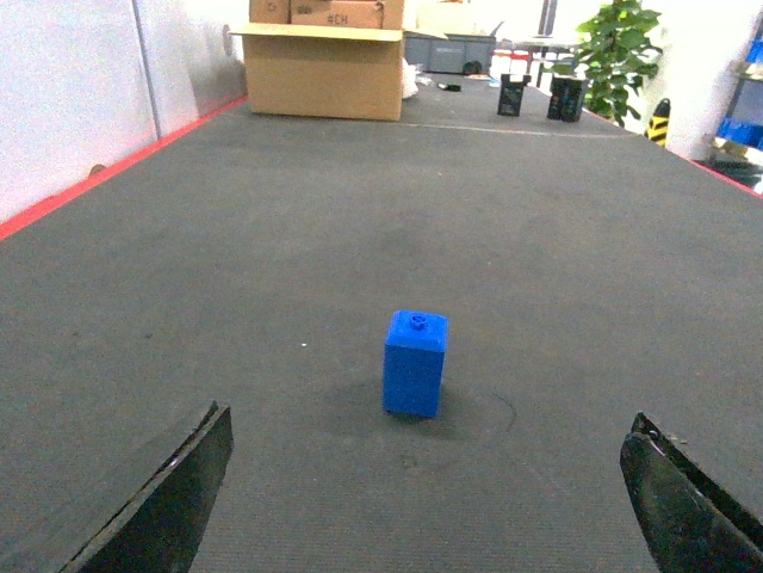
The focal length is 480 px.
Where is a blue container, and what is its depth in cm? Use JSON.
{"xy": [417, 337], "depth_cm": 35.9}
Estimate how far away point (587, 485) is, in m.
0.337
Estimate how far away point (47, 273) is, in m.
0.558
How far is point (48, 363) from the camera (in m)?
0.422
